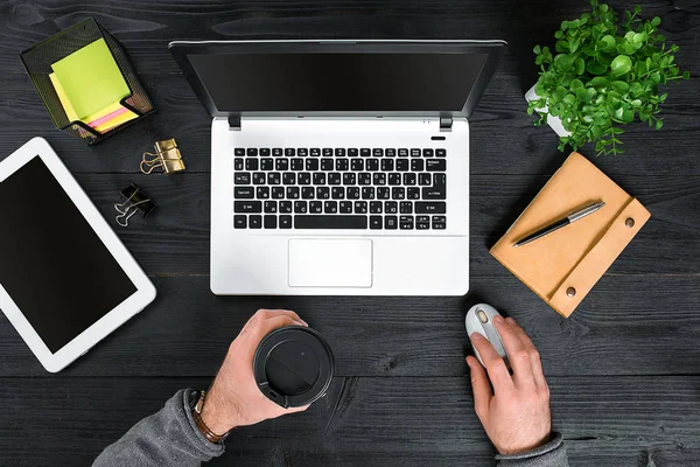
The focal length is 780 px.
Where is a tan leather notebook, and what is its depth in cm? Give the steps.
Location: (575, 241)
Opposite edges: (531, 287), (611, 180)
Size in pixels = sqrt((611 - 531)^2 + (287 - 180)^2) = 134 px
True size ≈ 17.0 cm
Distance from the camera = focal length * true size / size in pixels = 780 * 17.0 / 134 = 99.0 cm
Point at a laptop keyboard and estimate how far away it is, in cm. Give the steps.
Location: (341, 189)
Opposite edges: (236, 187), (446, 189)
Size in pixels = sqrt((446 - 236)^2 + (189 - 187)^2) = 210 px
True size ≈ 26.6 cm
Distance from the camera = focal length * true size / size in pixels = 780 * 26.6 / 210 = 98.8 cm
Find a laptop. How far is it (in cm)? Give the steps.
Location: (340, 162)
Opposite edges: (211, 155), (468, 169)
Size in pixels = sqrt((468 - 211)^2 + (169 - 155)^2) = 257 px
True size ≈ 32.5 cm
Distance from the camera = focal length * true size / size in pixels = 780 * 32.5 / 257 = 98.6 cm
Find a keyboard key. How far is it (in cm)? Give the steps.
Location: (331, 222)
Opposite edges: (294, 222), (366, 222)
Size in pixels = 366 - 294 = 72 px
True size ≈ 9.1 cm
Distance from the camera = focal length * true size / size in pixels = 780 * 9.1 / 72 = 98.6 cm
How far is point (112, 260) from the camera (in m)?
0.985
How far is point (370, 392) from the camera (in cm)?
101.3
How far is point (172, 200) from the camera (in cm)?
102.3
